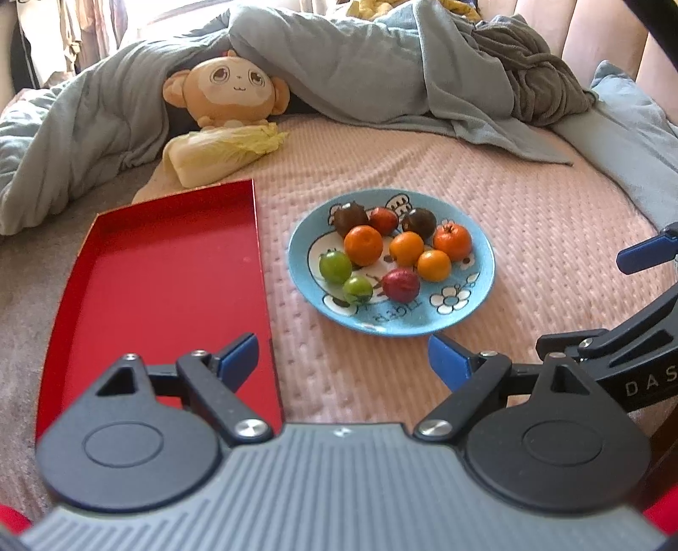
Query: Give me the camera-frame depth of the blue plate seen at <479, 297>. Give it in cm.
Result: 25.4 cm
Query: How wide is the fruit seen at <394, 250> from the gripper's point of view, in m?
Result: 0.035 m
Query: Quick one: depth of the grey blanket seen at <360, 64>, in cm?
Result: 51.2 cm
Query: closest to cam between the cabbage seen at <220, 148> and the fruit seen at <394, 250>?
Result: the fruit
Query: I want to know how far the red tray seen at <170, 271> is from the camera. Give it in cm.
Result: 31.5 cm
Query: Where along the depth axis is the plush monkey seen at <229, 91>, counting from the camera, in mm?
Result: 457 mm
